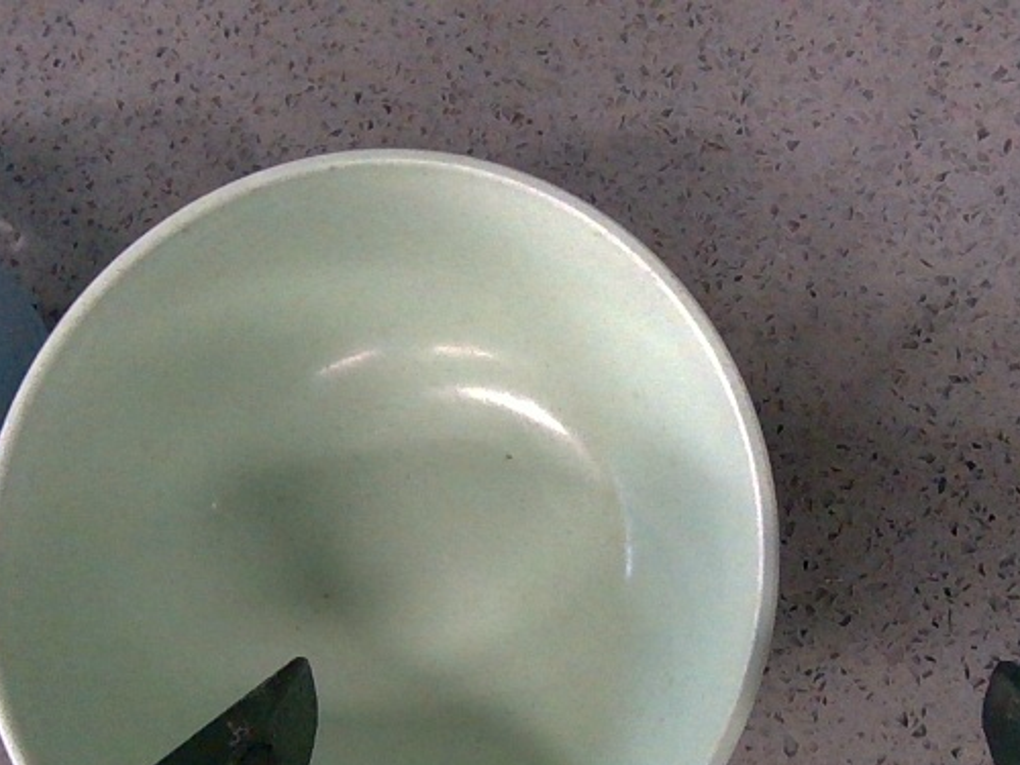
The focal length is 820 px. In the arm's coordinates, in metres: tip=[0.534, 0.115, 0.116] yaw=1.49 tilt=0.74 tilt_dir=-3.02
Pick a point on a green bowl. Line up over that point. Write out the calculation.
Green bowl: pixel (388, 419)
Where the gripper would land: (660, 673)
Error right in the image ≈ -0.061 m
Error up in the image ≈ 0.055 m
Image right, in the arm's axes = (cos(yaw), sin(yaw)) = (cos(1.49), sin(1.49)) = (0.081, 0.997)
Image up, in the arm's axes = (-sin(yaw), cos(yaw)) = (-0.997, 0.081)
Move = error right × image right + error up × image up = -0.061 × (0.081, 0.997) + 0.055 × (-0.997, 0.081) = (-0.060, -0.056) m
Goal = tip + move = (0.534, 0.115) + (-0.060, -0.056) = (0.474, 0.059) m
Distance to move = √((-0.060)² + (-0.056)²) = 0.082 m
Already lined up (within 0.02 m)? 0.082 ≥ 0.02, so no
